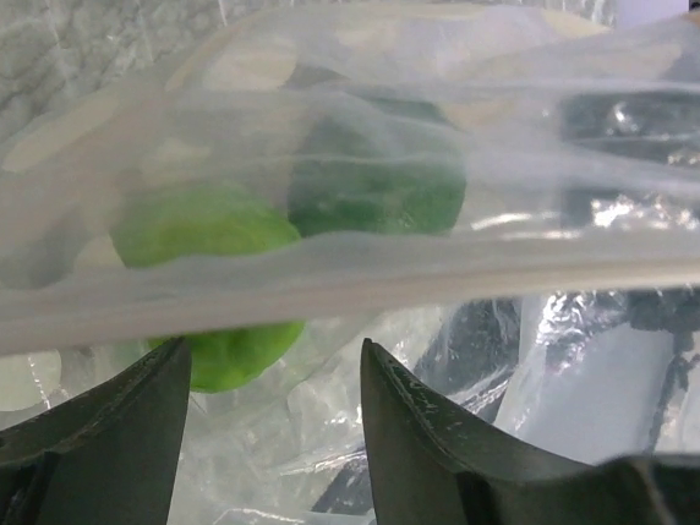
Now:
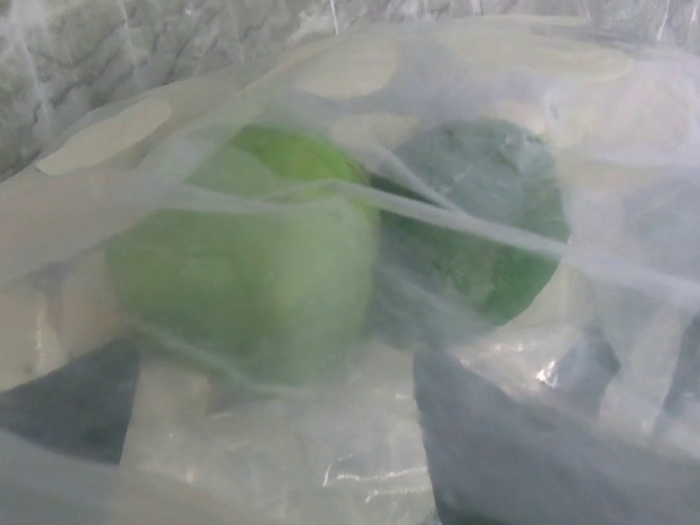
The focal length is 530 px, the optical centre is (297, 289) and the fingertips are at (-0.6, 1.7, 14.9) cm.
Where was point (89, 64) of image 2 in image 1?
[28, 77]
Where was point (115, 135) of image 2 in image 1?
[70, 130]
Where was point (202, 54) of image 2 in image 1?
[123, 72]
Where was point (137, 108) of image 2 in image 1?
[86, 106]
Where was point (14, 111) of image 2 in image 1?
out of view
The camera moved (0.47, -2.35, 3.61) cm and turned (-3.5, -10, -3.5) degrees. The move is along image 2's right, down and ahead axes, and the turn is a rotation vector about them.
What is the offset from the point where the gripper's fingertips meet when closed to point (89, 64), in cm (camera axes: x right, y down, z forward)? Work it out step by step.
Match in image 1: (28, 77)
Lens distortion: small
Corrected for the turn = (28, 77) rotated by (3.5, 10, 3.5) degrees = (144, 41)
Parallax in x = 144 - 89 = 55 px
Pixels from centre = 144 - 297 = -153 px
Depth = (focal length * move right - pixels from centre * move ahead) / parallax = (530 * 0.47 - (-153) * 3.61) / 55 = (249.1 - (-552.33)) / 55 = 801.43 / 55 = 14.6 cm
Right of the camera = (x - centre x) * depth / focal length = (89 - 297) * 14.6 / 530 = -5.7 cm
Down from the camera = (y - centre y) * depth / focal length = (64 - 289) * 14.6 / 530 = -6.2 cm
Offset = (right, down, depth) - fingertips = (-5.7, -6.2, 14.6) - (-0.6, 1.7, 14.9) = (-5.1, -7.9, -0.3) cm
If I closed now, would that point be between the fingertips? no
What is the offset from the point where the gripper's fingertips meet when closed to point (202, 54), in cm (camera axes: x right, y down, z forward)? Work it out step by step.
Match in image 1: (123, 72)
Lens distortion: small
Corrected for the turn = (123, 72) rotated by (3.5, 10, 3.5) degrees = (232, 35)
Parallax in x = 232 - 202 = 30 px
Pixels from centre = 232 - 297 = -65 px
Depth = (focal length * move right - pixels from centre * move ahead) / parallax = (530 * 0.47 - (-65) * 3.61) / 30 = (249.1 - (-234.65)) / 30 = 483.75 / 30 = 16.1 cm
Right of the camera = (x - centre x) * depth / focal length = (202 - 297) * 16.1 / 530 = -2.9 cm
Down from the camera = (y - centre y) * depth / focal length = (54 - 289) * 16.1 / 530 = -7.1 cm
Offset = (right, down, depth) - fingertips = (-2.9, -7.1, 16.1) - (-0.6, 1.7, 14.9) = (-2.3, -8.8, 1.2) cm
If I closed now, would that point be between the fingertips? no
